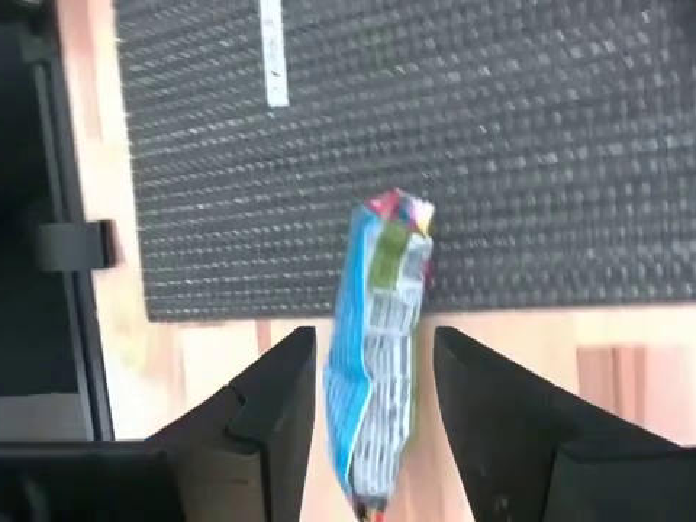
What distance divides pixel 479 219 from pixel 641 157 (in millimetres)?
58

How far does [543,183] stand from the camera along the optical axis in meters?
0.178

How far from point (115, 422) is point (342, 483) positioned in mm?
142

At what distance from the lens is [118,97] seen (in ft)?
0.775

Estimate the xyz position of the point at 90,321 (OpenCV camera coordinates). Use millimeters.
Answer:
(-139, 32, 249)

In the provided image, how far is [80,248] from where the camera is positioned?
242mm

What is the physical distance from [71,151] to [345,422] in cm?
20.4

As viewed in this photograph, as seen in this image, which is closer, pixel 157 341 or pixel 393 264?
pixel 393 264

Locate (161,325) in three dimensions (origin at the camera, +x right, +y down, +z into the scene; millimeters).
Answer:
(-95, 33, 237)

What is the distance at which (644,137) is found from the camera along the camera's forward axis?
166mm

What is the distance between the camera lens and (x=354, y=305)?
175 millimetres

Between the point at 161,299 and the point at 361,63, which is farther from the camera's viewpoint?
the point at 161,299

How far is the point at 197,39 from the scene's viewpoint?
0.719 feet

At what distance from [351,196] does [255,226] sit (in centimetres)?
4.8

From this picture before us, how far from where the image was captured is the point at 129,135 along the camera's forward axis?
0.772ft

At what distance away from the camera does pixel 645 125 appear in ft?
0.544

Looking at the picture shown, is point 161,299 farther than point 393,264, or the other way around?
point 161,299

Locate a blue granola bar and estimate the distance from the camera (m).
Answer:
(376, 348), 0.170 m
